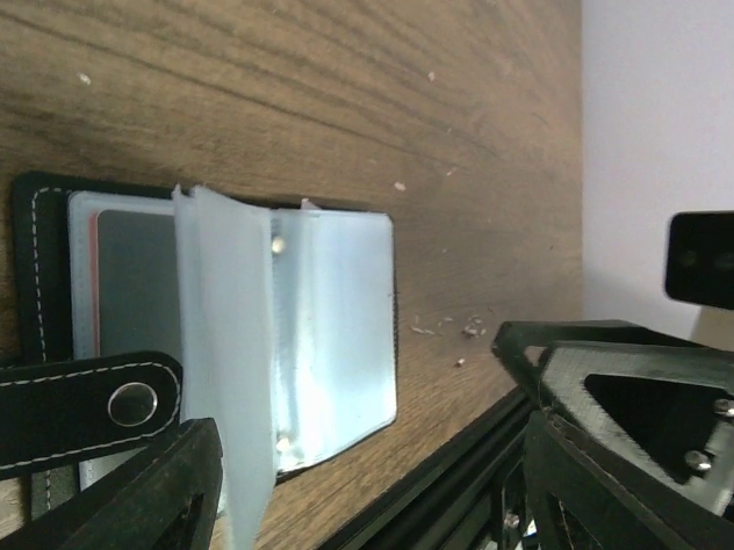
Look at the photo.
(1) If I'm looking through this camera, how far away is the point at (696,20)? Roughly is fine.
Solution: about 58 centimeters
(2) If I'm looking through this camera, how far away is the point at (530,58)? Roughly is fine.
Solution: about 42 centimeters
(3) If I'm looking through this camera, how far away is the point at (84,409)? Roughly is fine.
Solution: about 9 centimeters
(4) If I'm looking through this camera, how far away is the point at (322,399)? Roughly is fine.
Solution: about 17 centimeters
(5) If I'm looking through this camera, how far away is the point at (185,130)? Roughly is fine.
Solution: about 14 centimeters
(6) If I'm looking through this camera, how far away is the point at (243,136)? Roughly is fine.
Solution: about 16 centimeters
(7) Camera-to-point at (441,228) range? Roughly is fine.
Solution: about 28 centimeters
(8) how far the point at (530,58) from the point at (185,130)
Roughly is fine.
Solution: about 39 centimeters
